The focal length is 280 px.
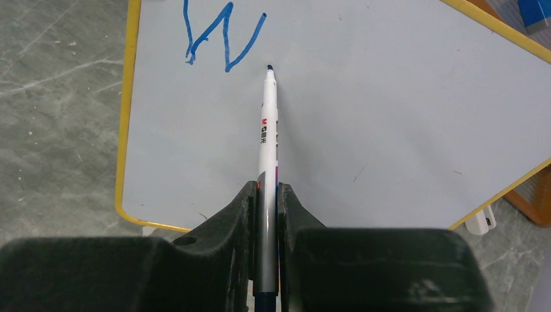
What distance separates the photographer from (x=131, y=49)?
0.157 m

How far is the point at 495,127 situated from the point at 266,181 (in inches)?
7.77

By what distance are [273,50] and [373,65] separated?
6.4 cm

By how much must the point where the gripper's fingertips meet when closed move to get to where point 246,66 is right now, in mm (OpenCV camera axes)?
(-15, -71, 18)

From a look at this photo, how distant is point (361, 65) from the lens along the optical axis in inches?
6.89

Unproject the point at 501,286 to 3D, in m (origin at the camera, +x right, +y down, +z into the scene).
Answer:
(0.389, 0.233, 0.492)

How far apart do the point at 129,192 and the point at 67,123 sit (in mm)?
119

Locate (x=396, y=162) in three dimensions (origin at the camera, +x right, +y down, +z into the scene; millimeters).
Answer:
(100, 6, 241)

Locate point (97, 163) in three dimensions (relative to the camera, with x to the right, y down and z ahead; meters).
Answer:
(-0.191, 0.009, 0.291)

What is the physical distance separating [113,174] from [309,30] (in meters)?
0.254

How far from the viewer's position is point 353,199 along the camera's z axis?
274 mm

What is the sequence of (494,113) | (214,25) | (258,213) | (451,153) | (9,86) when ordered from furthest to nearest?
(9,86), (451,153), (494,113), (214,25), (258,213)

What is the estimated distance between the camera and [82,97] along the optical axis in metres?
0.293

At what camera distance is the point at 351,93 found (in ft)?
0.619

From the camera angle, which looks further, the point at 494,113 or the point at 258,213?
the point at 494,113

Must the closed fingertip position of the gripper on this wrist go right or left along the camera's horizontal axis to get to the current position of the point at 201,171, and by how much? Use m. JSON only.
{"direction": "left", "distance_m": 0.057}

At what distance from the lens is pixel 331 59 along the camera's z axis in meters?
0.170

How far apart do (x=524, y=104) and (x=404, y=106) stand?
89 mm

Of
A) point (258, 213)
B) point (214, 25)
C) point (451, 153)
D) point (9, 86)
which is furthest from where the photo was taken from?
point (9, 86)

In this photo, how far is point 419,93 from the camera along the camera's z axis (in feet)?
0.636

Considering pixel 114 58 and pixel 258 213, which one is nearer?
pixel 258 213

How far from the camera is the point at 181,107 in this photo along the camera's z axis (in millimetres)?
181

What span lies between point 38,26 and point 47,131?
11.0 centimetres

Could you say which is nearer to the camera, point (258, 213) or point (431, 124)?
point (258, 213)

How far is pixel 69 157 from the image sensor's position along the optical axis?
0.928ft

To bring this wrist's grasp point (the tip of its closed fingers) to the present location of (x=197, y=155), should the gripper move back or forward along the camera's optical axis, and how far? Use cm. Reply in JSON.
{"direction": "forward", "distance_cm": 6.1}

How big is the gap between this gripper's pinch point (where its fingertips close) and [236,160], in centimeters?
7.7
